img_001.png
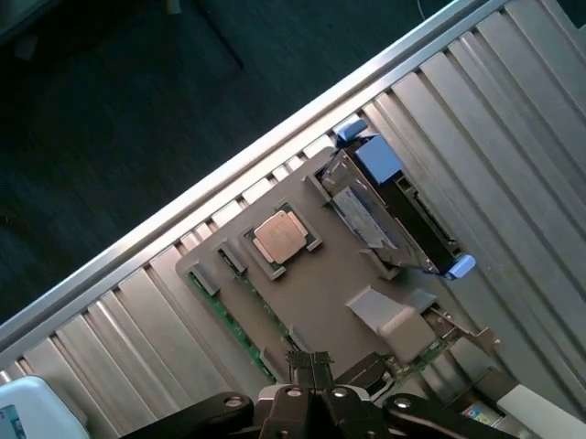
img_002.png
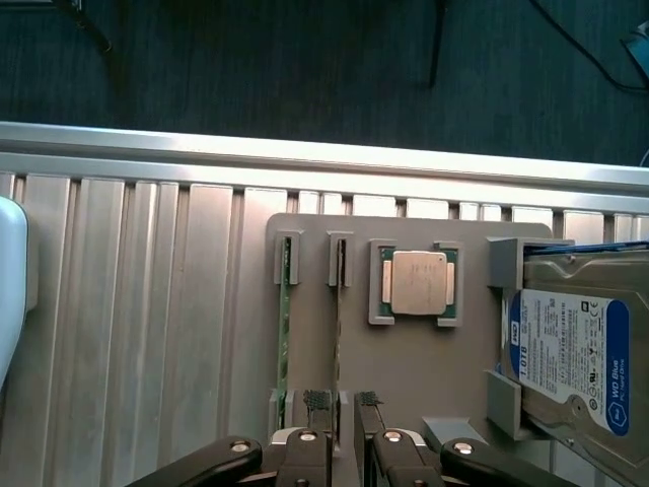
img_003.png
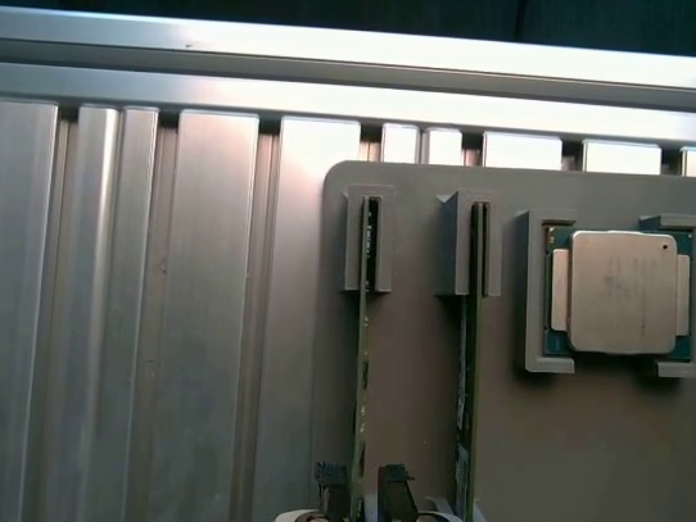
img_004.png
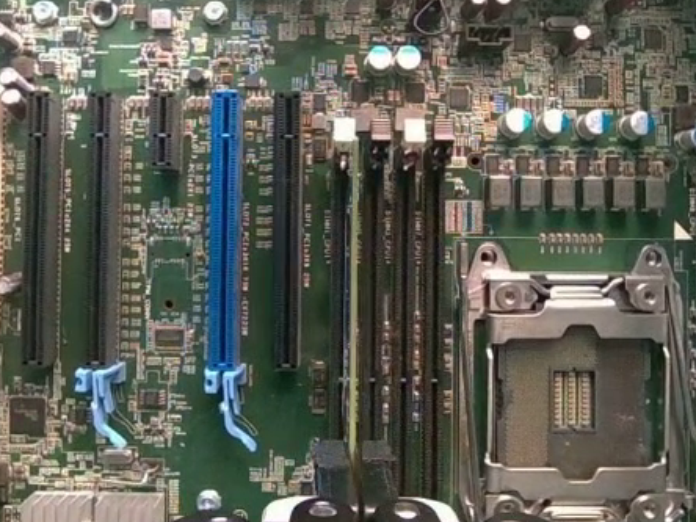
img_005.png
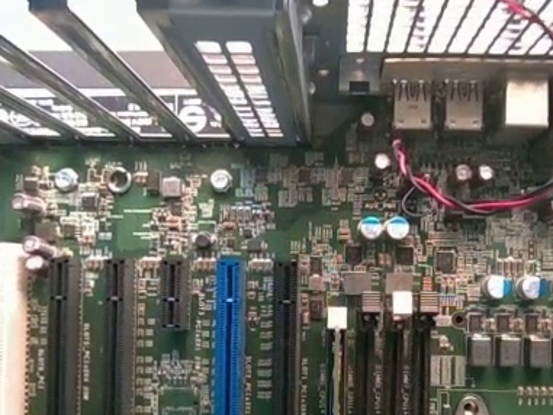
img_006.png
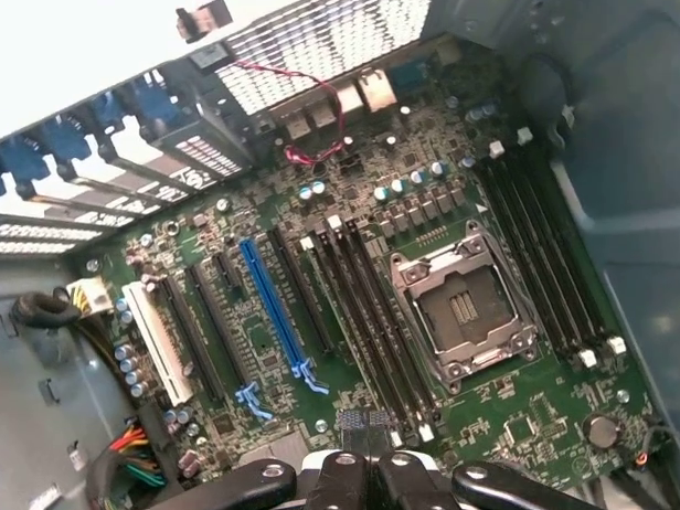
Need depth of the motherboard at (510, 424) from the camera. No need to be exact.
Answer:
It's 29 cm away.
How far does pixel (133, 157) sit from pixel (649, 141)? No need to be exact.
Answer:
Around 24 cm, point to point.
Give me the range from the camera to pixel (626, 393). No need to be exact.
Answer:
Pixel (626, 393) sits about 29 cm away.
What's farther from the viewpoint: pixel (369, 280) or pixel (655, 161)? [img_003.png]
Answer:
Pixel (655, 161) is further.
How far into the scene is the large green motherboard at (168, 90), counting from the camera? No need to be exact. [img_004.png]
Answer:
Roughly 21 cm.
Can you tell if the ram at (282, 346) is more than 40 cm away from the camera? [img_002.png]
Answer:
no
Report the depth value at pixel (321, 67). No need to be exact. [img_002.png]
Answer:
117 cm.
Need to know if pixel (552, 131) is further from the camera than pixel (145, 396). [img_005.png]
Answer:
no
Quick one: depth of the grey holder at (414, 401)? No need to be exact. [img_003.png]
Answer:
Somewhere near 19 cm.
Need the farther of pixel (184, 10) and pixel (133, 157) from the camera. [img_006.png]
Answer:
Pixel (133, 157) is the farther one.
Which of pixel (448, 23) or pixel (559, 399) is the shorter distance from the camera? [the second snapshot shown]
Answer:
Pixel (559, 399).
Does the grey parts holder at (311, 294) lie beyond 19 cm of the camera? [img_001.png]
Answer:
yes
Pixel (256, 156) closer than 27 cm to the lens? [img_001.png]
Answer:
no
